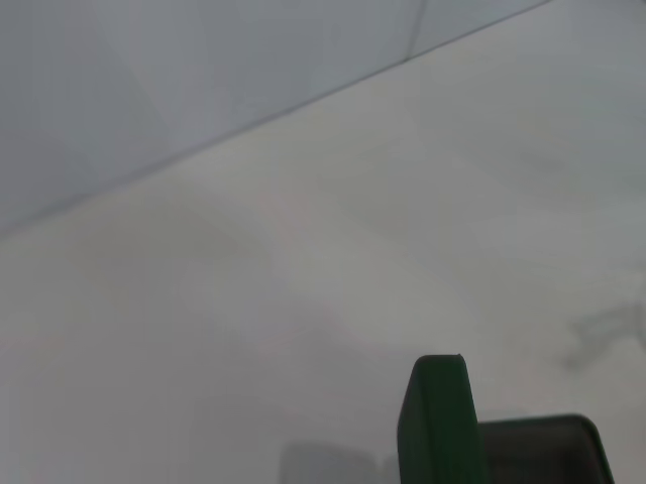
What's the as-the-crow-flies distance from the surface at (147, 193) to the surface at (51, 123)? Answer: Just about 8cm.
Quick one: depth of the surface at (259, 34)? Answer: That's 40cm.
Measure how much further back the surface at (147, 193) is relative to the surface at (51, 123). Answer: Roughly 7cm farther from the camera.
